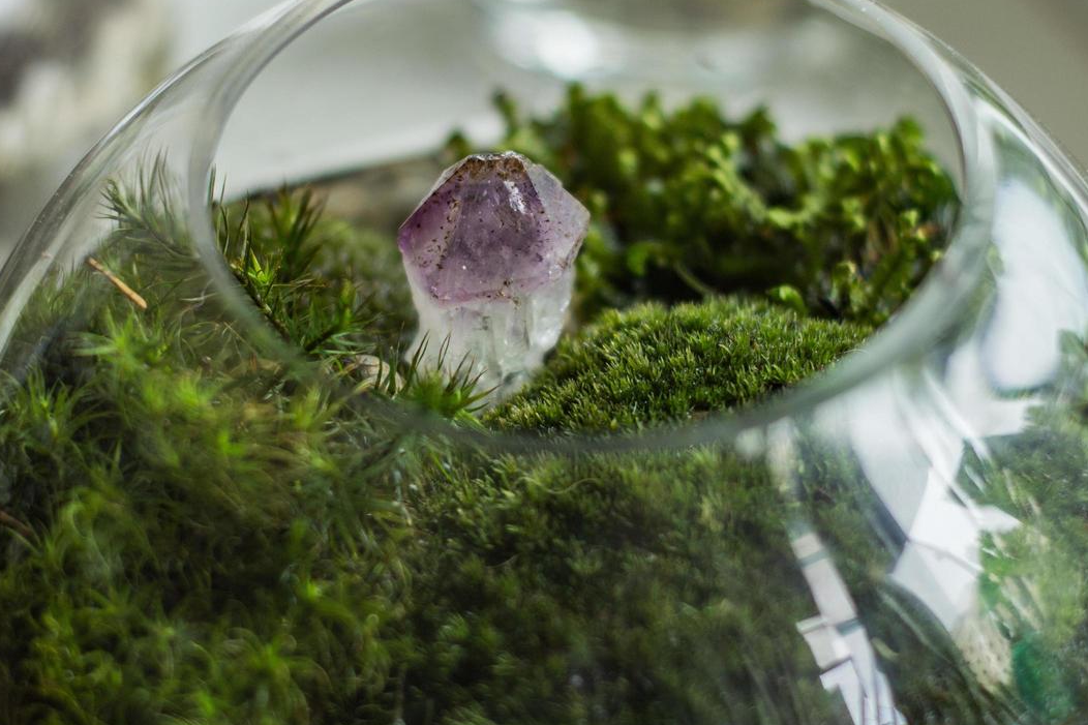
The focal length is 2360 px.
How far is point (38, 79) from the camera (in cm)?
41.3
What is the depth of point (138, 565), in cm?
25.6
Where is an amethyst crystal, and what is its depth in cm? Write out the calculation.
Position in the image: (493, 267)
Opposite edges: (481, 383), (509, 152)
Size in pixels = sqrt((509 - 481)^2 + (383 - 152)^2) = 233 px
Physical size: about 2.8 cm
Depth = focal length * physical size / size in pixels = 2360 * 2.8 / 233 = 28.4 cm
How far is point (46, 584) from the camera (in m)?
0.27
